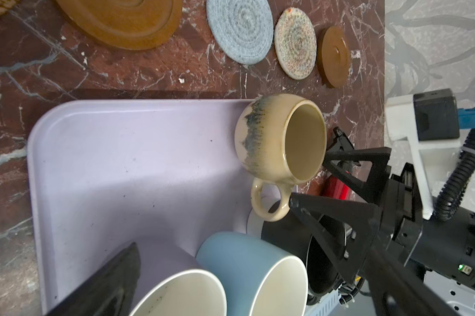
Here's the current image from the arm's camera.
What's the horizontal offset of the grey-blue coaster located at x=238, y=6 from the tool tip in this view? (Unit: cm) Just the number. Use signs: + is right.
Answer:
-1.4
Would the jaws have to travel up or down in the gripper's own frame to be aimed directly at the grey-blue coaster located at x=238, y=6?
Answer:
up
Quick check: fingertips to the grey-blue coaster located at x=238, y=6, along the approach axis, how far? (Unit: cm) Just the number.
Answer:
26.7
